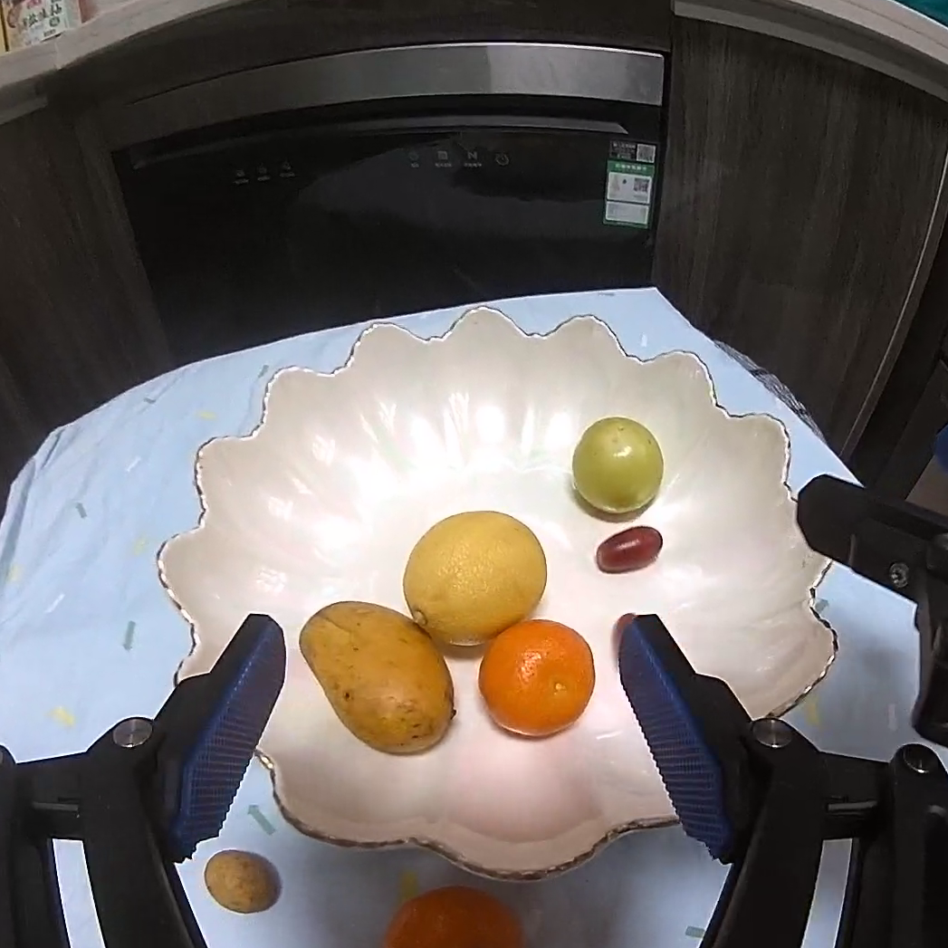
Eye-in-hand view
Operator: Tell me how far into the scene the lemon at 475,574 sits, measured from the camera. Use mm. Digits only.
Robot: 206
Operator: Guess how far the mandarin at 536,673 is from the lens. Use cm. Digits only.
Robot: 19.3
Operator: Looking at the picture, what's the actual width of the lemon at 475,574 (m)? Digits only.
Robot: 0.058
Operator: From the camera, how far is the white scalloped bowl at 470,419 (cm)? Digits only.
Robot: 31.7
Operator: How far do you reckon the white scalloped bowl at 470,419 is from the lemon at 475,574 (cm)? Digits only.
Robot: 13.1
